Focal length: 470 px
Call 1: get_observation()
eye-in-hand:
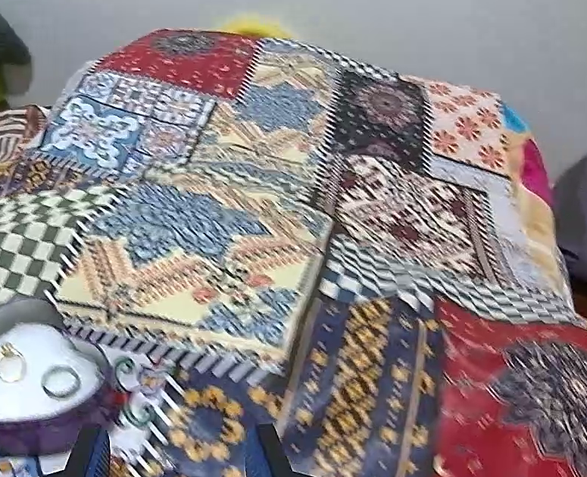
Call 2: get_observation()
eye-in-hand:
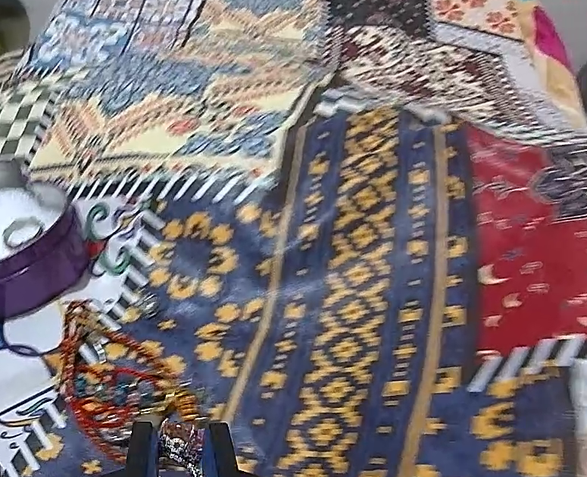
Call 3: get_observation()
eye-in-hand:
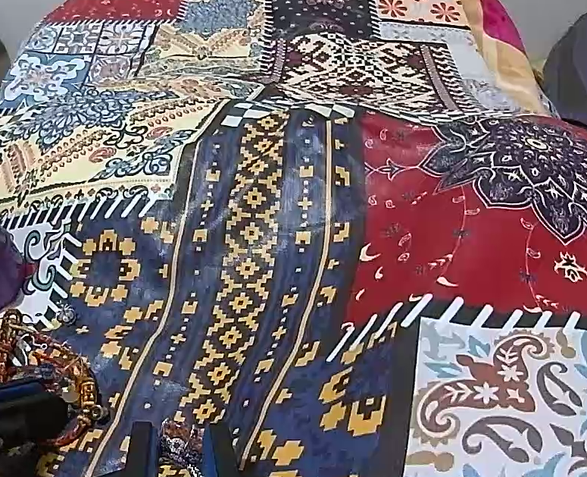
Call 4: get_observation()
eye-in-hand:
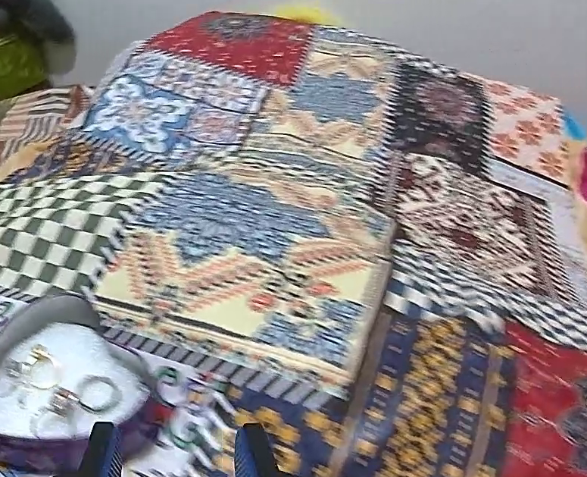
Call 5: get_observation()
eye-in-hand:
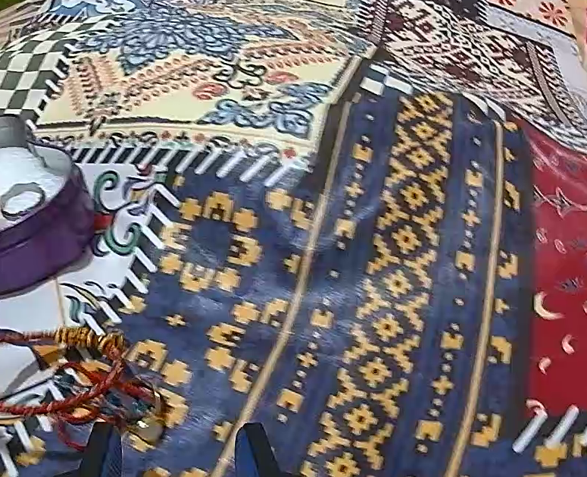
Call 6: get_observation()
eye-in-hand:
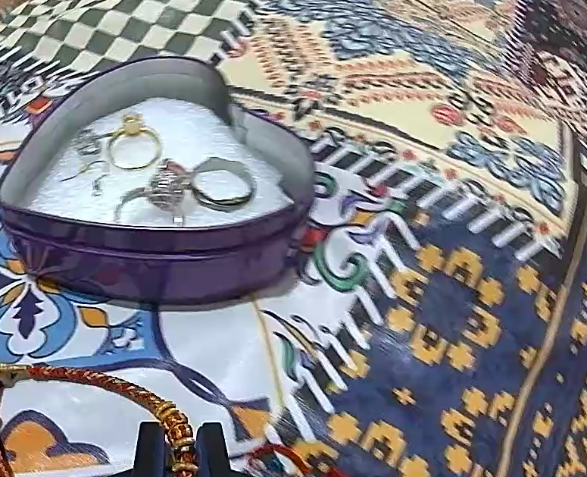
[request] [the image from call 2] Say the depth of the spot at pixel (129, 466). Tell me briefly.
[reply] 3.5 inches, roughly.
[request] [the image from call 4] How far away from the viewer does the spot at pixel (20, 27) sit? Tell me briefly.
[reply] Around 53.4 inches.
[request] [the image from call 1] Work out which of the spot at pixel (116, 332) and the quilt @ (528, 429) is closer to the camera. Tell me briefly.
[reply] The quilt @ (528, 429).
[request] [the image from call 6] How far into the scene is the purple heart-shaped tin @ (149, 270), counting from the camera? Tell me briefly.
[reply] Estimated at 5.1 inches.
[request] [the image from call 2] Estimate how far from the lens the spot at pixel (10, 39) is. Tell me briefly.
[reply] Roughly 58.6 inches from the viewpoint.
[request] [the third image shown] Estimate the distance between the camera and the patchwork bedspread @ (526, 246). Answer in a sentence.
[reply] I'd say 5.9 inches.
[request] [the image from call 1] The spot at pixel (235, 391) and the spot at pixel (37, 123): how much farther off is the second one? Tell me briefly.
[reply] About 27.7 inches further away.
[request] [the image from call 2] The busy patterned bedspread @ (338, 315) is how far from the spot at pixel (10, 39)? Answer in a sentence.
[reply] I'd say 74.4 inches.
